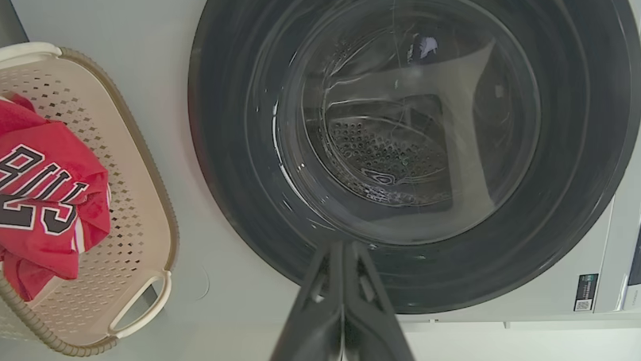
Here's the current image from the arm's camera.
| point column 600, row 237 depth estimate (millimetres) | 366 |
| distance point column 600, row 237 to point column 581, row 286 (millimetres) | 63 |
| d(point column 440, row 293, point column 561, row 283) (millimetres) | 128 |
| sensor-to-point column 561, row 283 distance (millimetres) | 396 |
| point column 440, row 293 distance from viewpoint (millimetres) | 406 |
